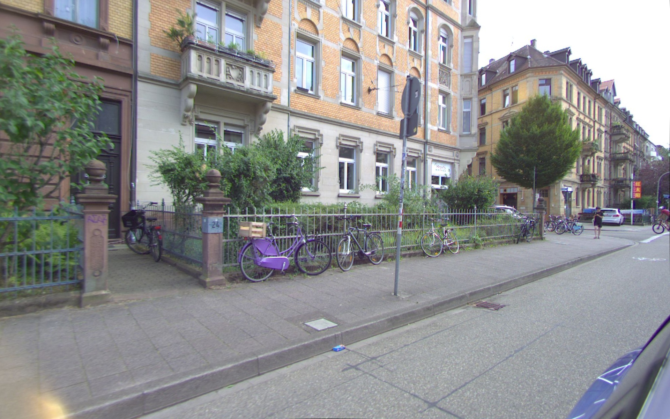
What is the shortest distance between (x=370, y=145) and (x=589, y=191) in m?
38.5

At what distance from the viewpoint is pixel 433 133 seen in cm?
2008

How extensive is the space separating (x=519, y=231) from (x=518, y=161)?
1072cm

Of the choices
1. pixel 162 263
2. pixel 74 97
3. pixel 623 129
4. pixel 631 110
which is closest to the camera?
pixel 74 97

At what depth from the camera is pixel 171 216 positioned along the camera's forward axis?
7.46 m

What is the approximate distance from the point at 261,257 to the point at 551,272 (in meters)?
7.16

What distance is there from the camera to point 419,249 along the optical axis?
9.47m

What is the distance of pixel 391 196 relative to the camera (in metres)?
9.75

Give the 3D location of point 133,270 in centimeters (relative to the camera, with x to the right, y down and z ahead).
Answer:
(-371, 118, 653)

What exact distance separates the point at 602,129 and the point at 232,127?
51.0 metres

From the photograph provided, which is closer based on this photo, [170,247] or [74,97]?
[74,97]

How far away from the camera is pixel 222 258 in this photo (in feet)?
18.9

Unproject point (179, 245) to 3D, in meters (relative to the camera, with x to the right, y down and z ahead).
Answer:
(-3.10, 0.79, 7.10)

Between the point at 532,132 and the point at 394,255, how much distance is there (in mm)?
19076

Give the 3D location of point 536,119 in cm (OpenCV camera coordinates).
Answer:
(1394, -559, 2341)

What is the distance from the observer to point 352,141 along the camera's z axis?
53.0 ft

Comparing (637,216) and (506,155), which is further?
(637,216)

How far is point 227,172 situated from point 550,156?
22272 mm

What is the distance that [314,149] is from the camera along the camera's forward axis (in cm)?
1500

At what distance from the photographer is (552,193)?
1399 inches

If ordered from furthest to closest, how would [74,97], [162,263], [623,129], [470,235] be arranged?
[623,129] → [470,235] → [162,263] → [74,97]

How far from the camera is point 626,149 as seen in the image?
181ft

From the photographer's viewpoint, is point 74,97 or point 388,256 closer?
point 74,97
